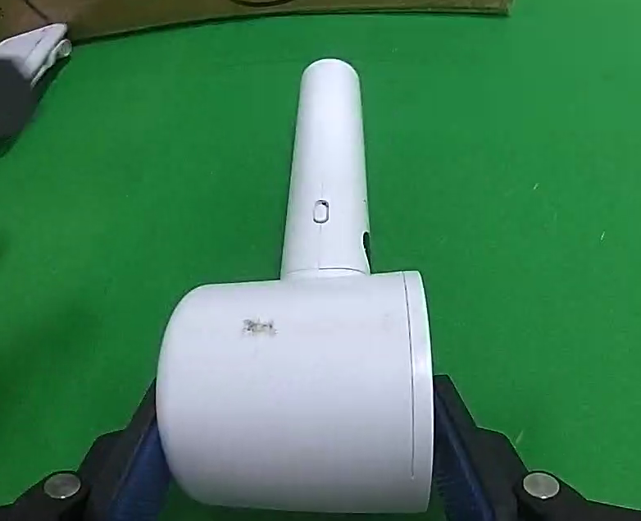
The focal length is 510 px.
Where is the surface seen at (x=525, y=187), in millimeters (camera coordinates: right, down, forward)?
(90, -32, 209)

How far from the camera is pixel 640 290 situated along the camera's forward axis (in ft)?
0.577

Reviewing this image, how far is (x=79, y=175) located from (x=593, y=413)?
0.866ft

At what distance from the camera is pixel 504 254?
0.633 ft

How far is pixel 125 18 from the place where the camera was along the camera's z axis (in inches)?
12.04

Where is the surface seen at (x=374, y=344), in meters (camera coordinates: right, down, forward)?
(0.011, 0.017, 0.103)

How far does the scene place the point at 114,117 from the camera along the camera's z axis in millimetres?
270

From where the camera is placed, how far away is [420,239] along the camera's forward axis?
0.660 feet

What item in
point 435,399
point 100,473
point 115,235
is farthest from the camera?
point 115,235

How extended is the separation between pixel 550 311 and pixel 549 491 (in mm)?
115

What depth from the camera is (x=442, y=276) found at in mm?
192

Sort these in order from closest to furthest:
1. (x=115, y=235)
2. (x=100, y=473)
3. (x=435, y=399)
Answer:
(x=100, y=473) → (x=435, y=399) → (x=115, y=235)

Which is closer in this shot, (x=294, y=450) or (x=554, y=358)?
(x=294, y=450)

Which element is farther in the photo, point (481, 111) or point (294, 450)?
point (481, 111)

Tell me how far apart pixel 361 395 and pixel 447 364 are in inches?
3.28

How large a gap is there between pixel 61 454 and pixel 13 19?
31.2 cm

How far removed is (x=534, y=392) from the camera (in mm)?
163

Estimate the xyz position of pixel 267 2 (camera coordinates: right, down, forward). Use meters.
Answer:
(-0.033, -0.165, 0.294)

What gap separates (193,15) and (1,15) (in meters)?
0.155

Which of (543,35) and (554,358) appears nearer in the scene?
(554,358)

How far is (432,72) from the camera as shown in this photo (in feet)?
0.839

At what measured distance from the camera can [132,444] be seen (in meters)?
0.092

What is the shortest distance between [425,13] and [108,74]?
0.209m
